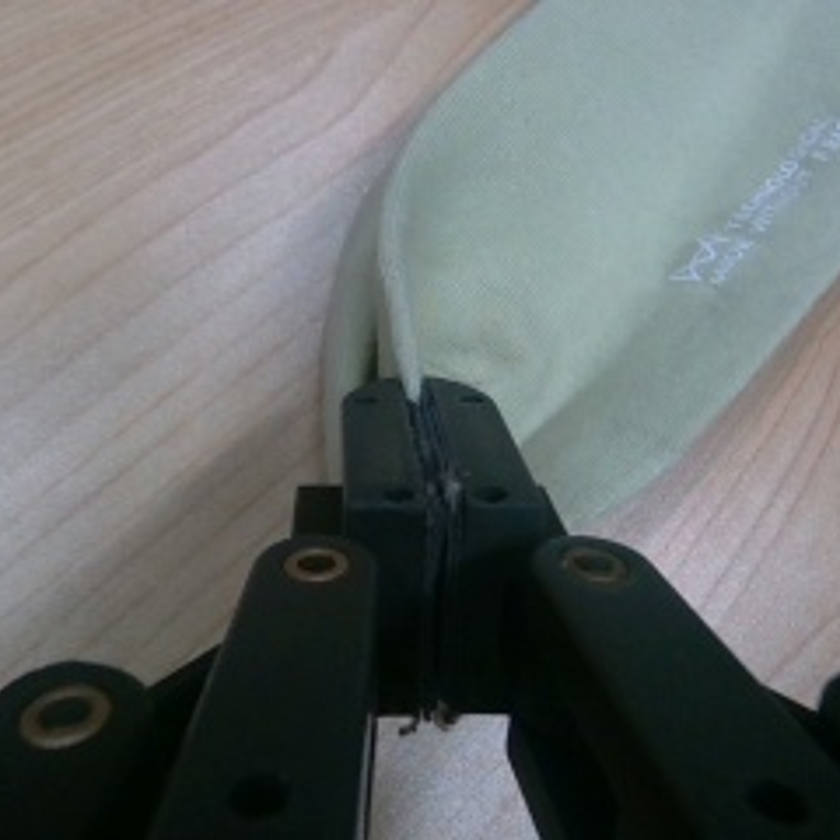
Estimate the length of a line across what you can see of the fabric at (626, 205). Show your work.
Actual size ≈ 7.2 cm
Endpoints: (476, 58), (774, 349)
Size in pixels = √((774 − 476)² + (349 − 58)²) = 417 px
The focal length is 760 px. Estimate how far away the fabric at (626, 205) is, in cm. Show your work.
Depth = focal length × actual size ÷ size in pixels = 760 × 7.2 ÷ 417 = 13.1 cm
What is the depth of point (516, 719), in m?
0.078
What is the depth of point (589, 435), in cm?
11.4
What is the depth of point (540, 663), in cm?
7.0
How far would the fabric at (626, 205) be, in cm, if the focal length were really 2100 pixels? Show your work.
Depth = focal length × actual size ÷ size in pixels = 2100 × 7.2 ÷ 417 = 36.3 cm
